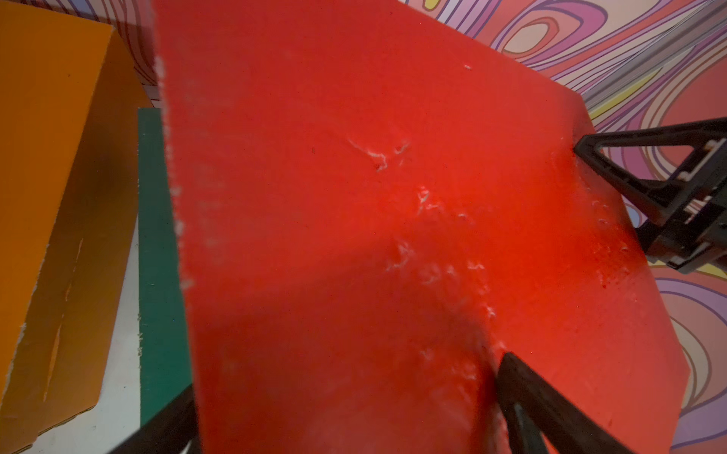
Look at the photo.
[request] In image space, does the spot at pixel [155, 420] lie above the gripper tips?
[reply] No.
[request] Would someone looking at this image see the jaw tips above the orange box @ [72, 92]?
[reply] No.
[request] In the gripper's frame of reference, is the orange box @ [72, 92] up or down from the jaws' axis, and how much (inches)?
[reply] Up 3.3 in.
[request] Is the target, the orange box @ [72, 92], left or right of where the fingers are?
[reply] Left.
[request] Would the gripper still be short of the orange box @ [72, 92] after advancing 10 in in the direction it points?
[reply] No.
